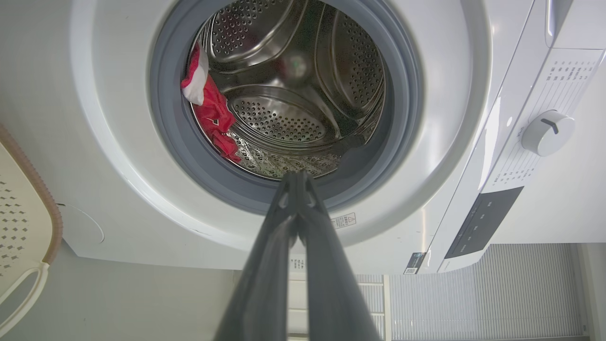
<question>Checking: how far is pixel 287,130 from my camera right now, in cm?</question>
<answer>~74.6 cm.</answer>
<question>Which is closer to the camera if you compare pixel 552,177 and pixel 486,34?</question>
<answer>Pixel 486,34.</answer>
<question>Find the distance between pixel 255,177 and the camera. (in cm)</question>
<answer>~44.1 cm.</answer>
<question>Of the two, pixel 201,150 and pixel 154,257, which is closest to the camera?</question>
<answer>Pixel 201,150.</answer>
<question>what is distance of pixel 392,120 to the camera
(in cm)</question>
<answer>~30.5 cm.</answer>
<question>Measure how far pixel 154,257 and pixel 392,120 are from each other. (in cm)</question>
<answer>~49.8 cm.</answer>
